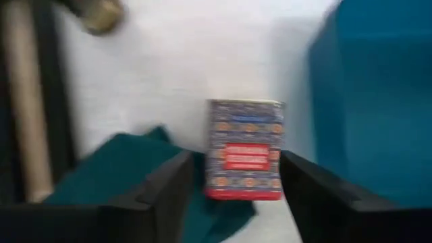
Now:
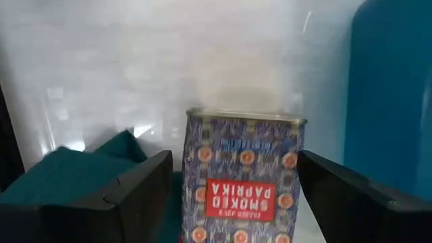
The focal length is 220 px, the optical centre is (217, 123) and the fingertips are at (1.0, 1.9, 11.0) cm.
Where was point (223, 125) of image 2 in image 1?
[233, 107]
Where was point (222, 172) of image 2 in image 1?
[234, 137]
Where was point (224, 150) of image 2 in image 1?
[235, 123]
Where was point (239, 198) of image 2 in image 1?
[247, 155]
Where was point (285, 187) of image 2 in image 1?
[274, 146]
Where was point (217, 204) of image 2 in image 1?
[233, 159]
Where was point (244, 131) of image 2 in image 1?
[246, 110]
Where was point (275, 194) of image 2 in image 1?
[269, 151]
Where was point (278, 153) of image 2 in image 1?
[268, 124]
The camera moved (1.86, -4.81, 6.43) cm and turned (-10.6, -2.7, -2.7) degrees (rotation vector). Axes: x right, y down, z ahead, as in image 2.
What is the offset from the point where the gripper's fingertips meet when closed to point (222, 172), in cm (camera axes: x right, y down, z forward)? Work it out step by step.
Match in image 1: (234, 137)
Lens distortion: small
Without the rotation = (234, 137) rotated by (10.6, 2.7, 2.7) degrees = (245, 97)
Parallax in y = 97 − 172 = -75 px
Pixels from centre = 97 − 123 = -26 px
Depth = (focal length × move down − pixels from centre × move ahead) ÷ parallax = (220 × (-4.81) − (-26) × 6.43) ÷ (-75) = (-1058.2 − (-167.18)) ÷ (-75) = -891.02 ÷ (-75) = 11.9 cm
Right of the camera = (x − centre x) × depth ÷ focal length = (222 − 217) × 11.9 ÷ 220 = 0.3 cm
Down from the camera = (y − centre y) × depth ÷ focal length = (172 − 123) × 11.9 ÷ 220 = 2.7 cm
Offset = (right, down, depth) − fingertips = (0.3, 2.7, 11.9) − (1.0, 1.9, 11.0) = (-0.7, 0.8, 0.9) cm
Would closing now pinch that exact spot? maybe
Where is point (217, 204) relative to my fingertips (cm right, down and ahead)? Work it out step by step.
Match in image 1: (233, 159)
Lens distortion: small
Without the rotation = (233, 159) rotated by (10.6, 2.7, 2.7) degrees = (242, 119)
Parallax in y = 119 − 204 = -85 px
Pixels from centre = 119 − 123 = -4 px
Depth = (focal length × move down − pixels from centre × move ahead) ÷ parallax = (220 × (-4.81) − (-4) × 6.43) ÷ (-85) = (-1058.2 − (-25.72)) ÷ (-85) = -1032.48 ÷ (-85) = 12.1 cm
Right of the camera = (x − centre x) × depth ÷ focal length = (217 − 217) × 12.1 ÷ 220 = 0.0 cm
Down from the camera = (y − centre y) × depth ÷ focal length = (204 − 123) × 12.1 ÷ 220 = 4.5 cm
Offset = (right, down, depth) − fingertips = (0.0, 4.5, 12.1) − (1.0, 1.9, 11.0) = (-1.0, 2.6, 1.1) cm
Would closing now pinch that exact spot? no
